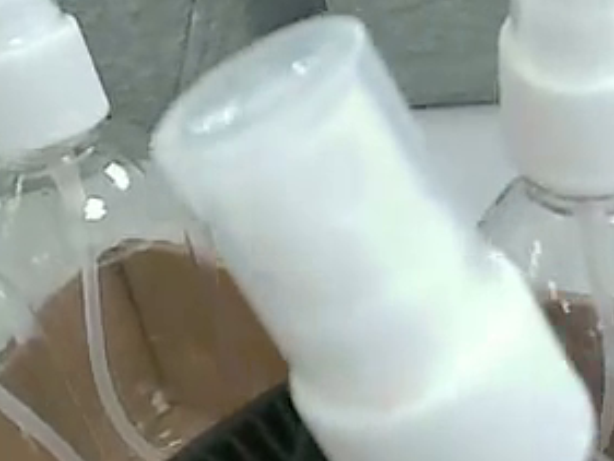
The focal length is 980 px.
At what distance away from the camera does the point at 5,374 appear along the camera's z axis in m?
0.189

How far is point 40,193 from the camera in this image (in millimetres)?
182

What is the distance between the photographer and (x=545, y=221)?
0.139 metres

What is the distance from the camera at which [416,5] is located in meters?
0.333

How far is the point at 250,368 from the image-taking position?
0.753 feet

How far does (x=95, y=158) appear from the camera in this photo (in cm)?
18.6

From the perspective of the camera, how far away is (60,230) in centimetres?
18.6

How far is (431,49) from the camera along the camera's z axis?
0.347m

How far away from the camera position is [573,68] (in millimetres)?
120
